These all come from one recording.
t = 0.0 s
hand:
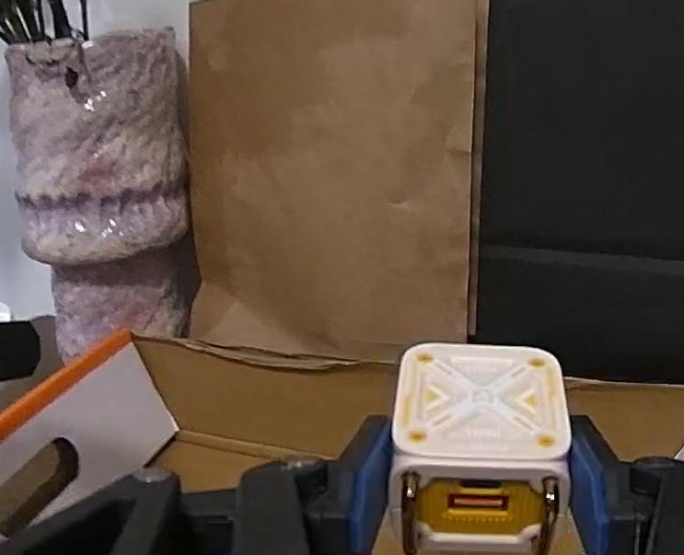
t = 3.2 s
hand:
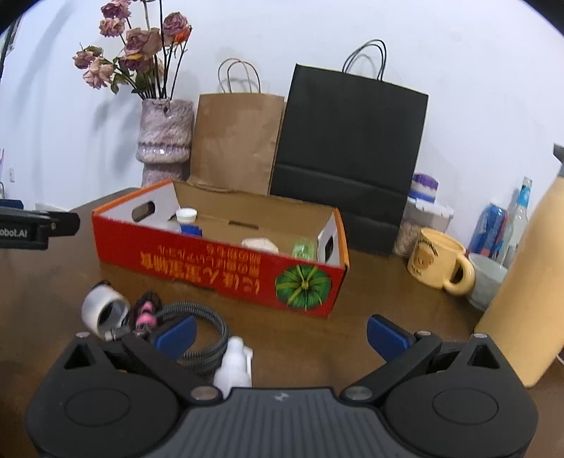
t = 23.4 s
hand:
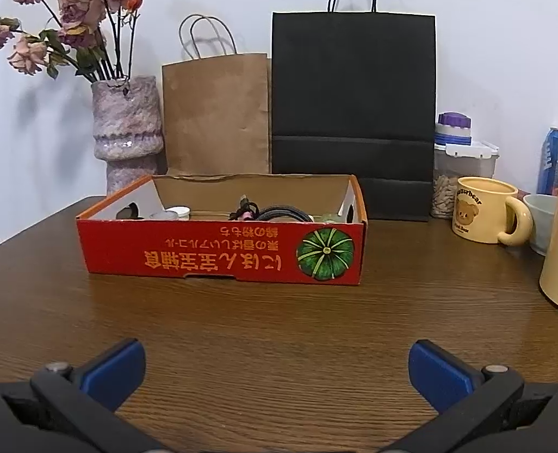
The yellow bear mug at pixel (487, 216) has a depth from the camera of 52.2 centimetres.
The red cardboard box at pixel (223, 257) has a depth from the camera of 43.3 centimetres.
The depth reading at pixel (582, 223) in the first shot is 31.2 centimetres.
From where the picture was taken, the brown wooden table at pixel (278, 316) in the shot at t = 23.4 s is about 37.6 centimetres away.
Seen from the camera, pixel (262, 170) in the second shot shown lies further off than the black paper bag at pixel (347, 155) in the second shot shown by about 8.3 centimetres.
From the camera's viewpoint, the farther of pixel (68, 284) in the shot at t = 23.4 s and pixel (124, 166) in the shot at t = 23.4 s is pixel (124, 166) in the shot at t = 23.4 s.
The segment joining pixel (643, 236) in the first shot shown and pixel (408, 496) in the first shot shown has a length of 22.6 centimetres.
